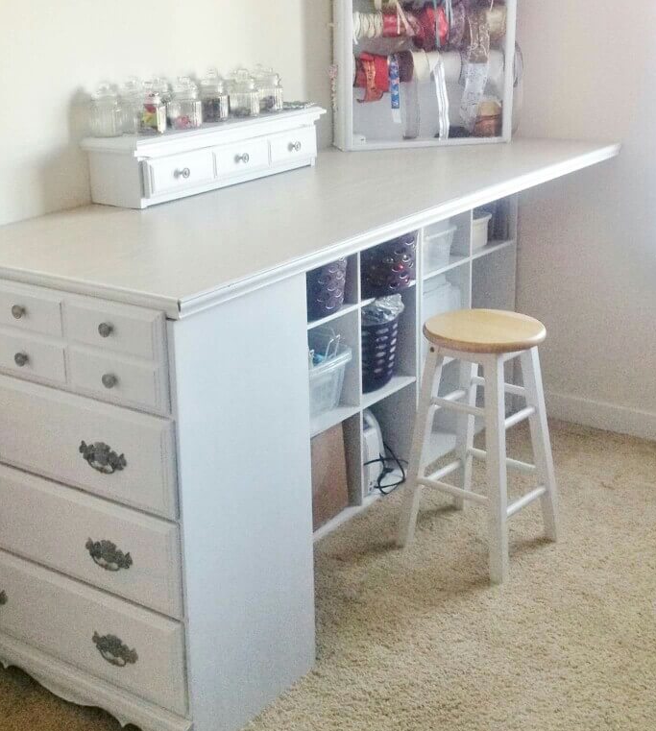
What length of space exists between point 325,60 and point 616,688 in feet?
6.32

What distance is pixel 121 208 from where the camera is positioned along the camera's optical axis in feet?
7.85

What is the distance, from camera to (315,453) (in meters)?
2.65

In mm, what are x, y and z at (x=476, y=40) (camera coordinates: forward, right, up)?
(3105, 445, 970)

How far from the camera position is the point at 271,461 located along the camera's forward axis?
6.59 feet

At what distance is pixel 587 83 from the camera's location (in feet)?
10.3

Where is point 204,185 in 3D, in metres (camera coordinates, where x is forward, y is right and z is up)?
(2.50, -0.30, 0.43)

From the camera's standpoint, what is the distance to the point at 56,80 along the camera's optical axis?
7.61ft

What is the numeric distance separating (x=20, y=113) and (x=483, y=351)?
1.16 metres

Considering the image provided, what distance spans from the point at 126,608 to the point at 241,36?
1595 mm

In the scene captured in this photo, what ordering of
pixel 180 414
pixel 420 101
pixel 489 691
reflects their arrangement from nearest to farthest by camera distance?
pixel 180 414 < pixel 489 691 < pixel 420 101

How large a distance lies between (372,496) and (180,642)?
1.11 meters

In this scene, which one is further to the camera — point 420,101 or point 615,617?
point 420,101

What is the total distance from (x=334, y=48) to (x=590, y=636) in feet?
5.91

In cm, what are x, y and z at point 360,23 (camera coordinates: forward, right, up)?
(305, 10, 101)

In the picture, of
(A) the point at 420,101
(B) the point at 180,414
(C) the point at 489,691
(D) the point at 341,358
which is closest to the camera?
(B) the point at 180,414

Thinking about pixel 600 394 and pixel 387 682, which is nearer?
pixel 387 682

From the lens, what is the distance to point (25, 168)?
2.29 meters

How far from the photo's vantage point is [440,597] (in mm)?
2457

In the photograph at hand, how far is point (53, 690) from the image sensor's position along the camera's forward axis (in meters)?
2.15

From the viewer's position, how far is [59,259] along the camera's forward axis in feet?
6.36

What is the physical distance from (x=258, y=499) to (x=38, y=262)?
1.99ft
